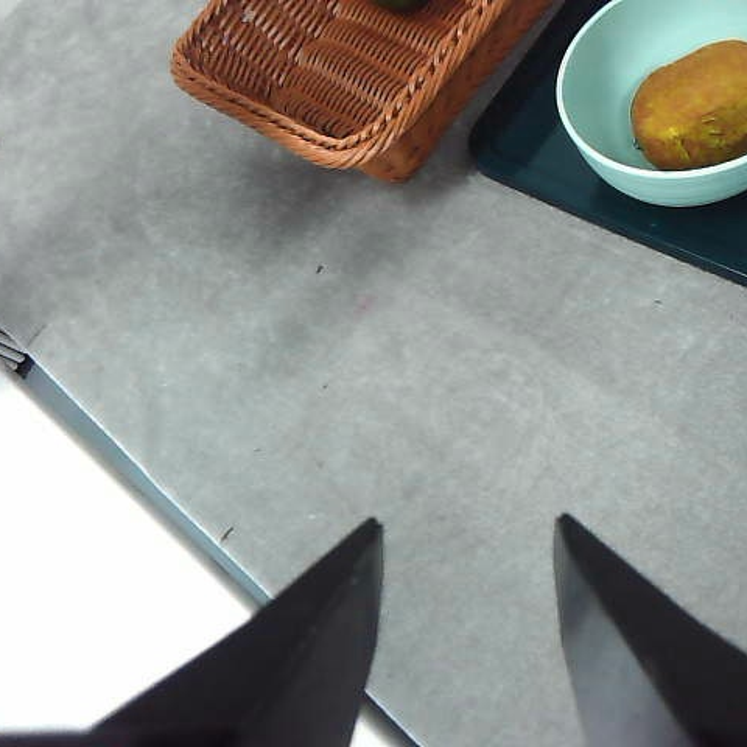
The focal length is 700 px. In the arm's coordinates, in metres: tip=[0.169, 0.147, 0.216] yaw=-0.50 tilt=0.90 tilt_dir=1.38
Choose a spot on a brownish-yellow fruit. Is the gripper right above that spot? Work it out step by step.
Brownish-yellow fruit: at (713, 105)
Going straight down, the gripper lands at: (633, 651)
Error right in the picture ≈ 0.066 m
Error up in the picture ≈ 0.221 m
Picture right, in the arm's axes = (cos(yaw), sin(yaw)) = (cos(-0.50), sin(-0.50)) = (0.878, -0.479)
Picture up, in the arm's axes = (-sin(yaw), cos(yaw)) = (0.479, 0.878)
Move = error right × picture right + error up × picture up = 0.066 × (0.878, -0.479) + 0.221 × (0.479, 0.878) = (0.164, 0.162) m
Target = tip + move = (0.169, 0.147) + (0.164, 0.162) = (0.333, 0.309) m
Distance to move = √(0.164² + 0.162²) = 0.231 m
Lined up (within 0.02 m)? 0.231 ≥ 0.02, so no
